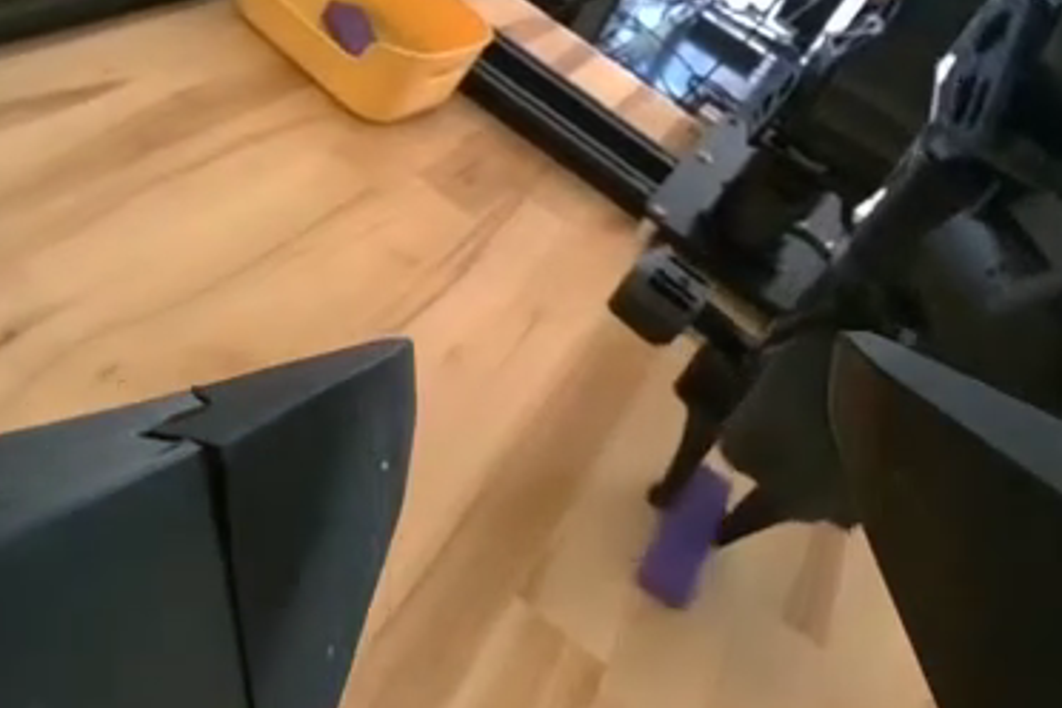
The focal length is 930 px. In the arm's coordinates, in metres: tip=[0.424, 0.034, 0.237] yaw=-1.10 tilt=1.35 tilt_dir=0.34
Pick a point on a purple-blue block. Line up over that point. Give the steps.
Purple-blue block: at (686, 540)
Where the gripper would land: below the image
Gap right in the image ≈ 0.177 m
Gap up in the image ≈ 0.177 m
Image right, in the arm's axes = (cos(yaw), sin(yaw)) = (cos(-1.10), sin(-1.10)) = (0.454, -0.891)
Image up, in the arm's axes = (-sin(yaw), cos(yaw)) = (0.891, 0.454)
Move = gap right · image right + gap up · image up = 0.177 · (0.454, -0.891) + 0.177 · (0.891, 0.454) = (0.238, -0.077) m
Goal = tip + move = (0.424, 0.034) + (0.238, -0.077) = (0.662, -0.043) m
Distance to move = √(0.238² + (-0.077)²) = 0.250 m
Lined up to begin with (within 0.02 m)? 0.250 ≥ 0.02, so no
